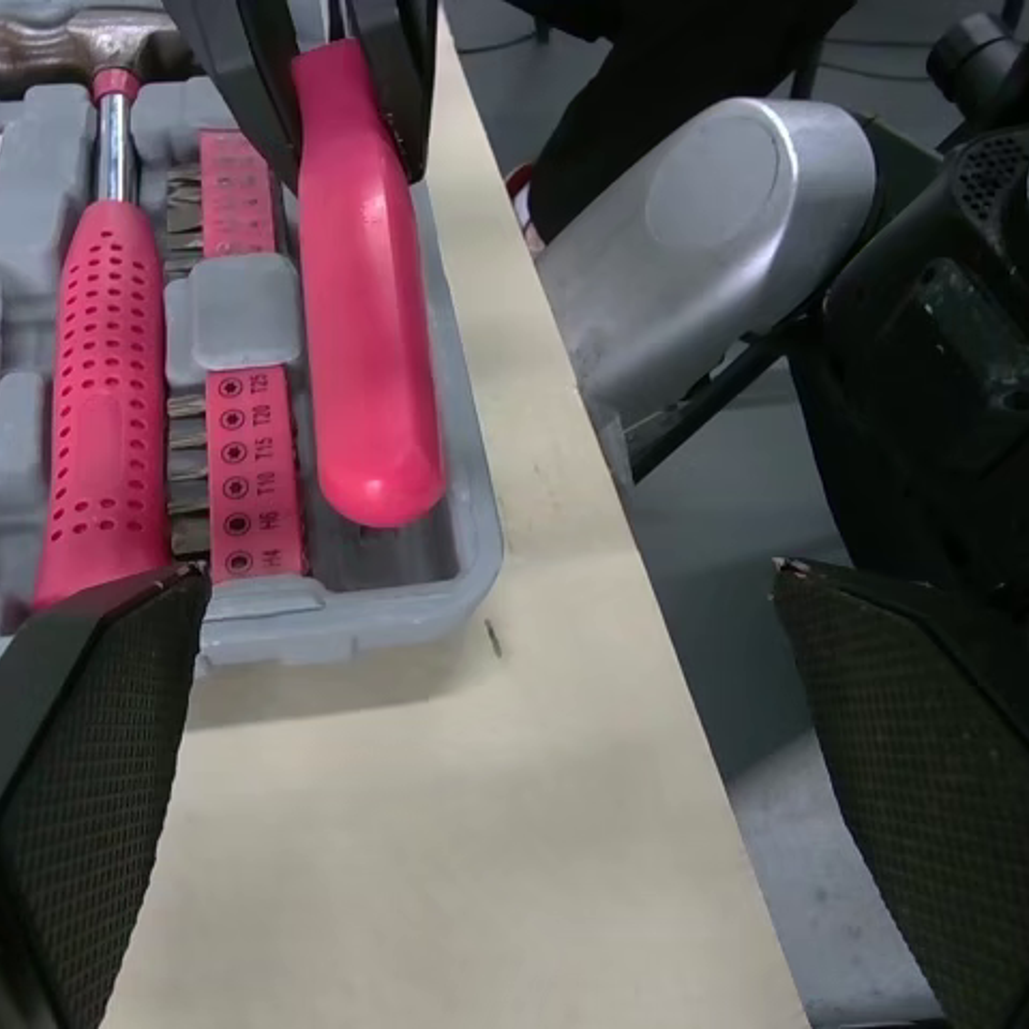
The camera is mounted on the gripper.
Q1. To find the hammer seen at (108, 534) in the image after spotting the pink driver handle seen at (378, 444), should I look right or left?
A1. left

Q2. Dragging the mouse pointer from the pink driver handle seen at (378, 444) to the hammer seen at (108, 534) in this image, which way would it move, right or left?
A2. left

